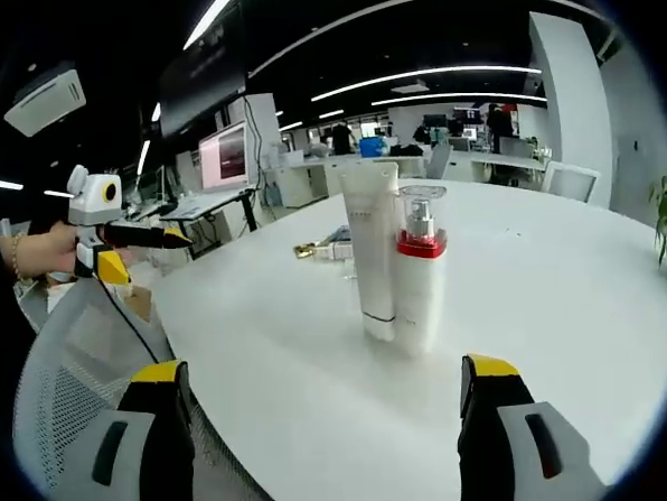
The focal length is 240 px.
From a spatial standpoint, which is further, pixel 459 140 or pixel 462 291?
pixel 459 140

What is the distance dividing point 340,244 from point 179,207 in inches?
27.87

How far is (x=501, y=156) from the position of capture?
7.617 feet

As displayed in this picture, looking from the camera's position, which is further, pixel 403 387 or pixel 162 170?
pixel 162 170

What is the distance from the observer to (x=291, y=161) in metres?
3.79

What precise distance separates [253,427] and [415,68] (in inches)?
219.32

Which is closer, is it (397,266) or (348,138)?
(397,266)

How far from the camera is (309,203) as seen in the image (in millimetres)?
4180

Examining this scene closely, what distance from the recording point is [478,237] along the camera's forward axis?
44.1 cm

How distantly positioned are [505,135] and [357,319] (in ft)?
13.97

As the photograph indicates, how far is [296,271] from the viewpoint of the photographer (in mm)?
438

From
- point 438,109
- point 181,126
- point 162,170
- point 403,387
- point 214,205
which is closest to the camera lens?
point 403,387

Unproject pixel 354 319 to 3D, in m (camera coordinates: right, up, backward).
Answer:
(0.027, -0.089, -0.295)

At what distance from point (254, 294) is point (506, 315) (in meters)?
0.39

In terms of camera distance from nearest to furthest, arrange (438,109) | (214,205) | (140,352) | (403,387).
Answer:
(403,387), (140,352), (214,205), (438,109)

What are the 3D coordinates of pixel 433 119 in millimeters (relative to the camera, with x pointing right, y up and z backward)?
(2470, 3214, -4792)

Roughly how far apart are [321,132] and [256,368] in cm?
577.3

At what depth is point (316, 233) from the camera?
1.989 ft

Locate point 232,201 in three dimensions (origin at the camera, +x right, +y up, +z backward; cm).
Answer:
(-32.2, 16.0, -69.8)

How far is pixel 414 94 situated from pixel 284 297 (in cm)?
638.1

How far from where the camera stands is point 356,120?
5.23 m

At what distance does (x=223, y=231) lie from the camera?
2063 mm

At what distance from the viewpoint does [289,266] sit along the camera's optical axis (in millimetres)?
466
